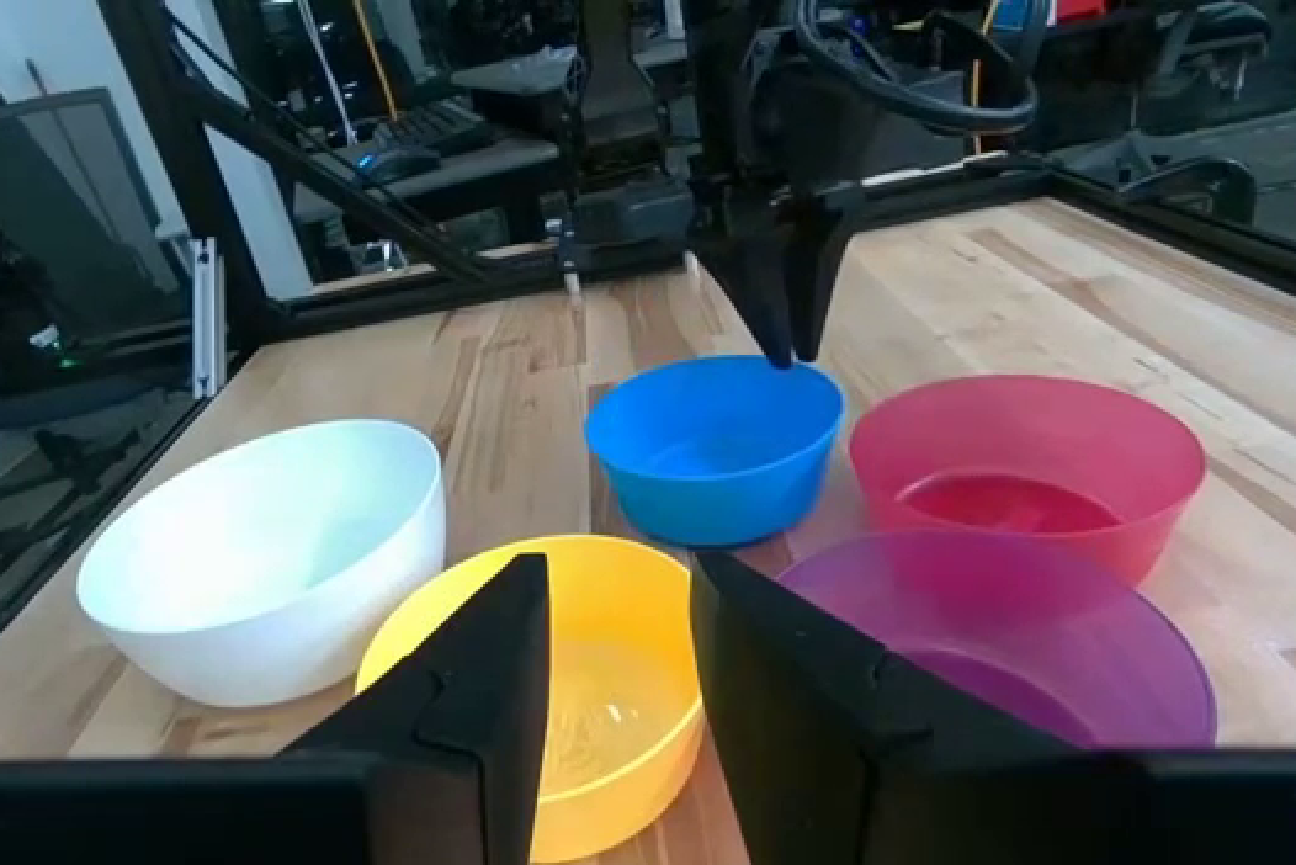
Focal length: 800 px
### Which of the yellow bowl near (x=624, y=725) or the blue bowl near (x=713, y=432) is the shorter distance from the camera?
yellow bowl

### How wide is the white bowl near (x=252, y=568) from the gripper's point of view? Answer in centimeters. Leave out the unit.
13.2

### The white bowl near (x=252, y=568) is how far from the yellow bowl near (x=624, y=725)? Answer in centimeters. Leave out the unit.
21.5

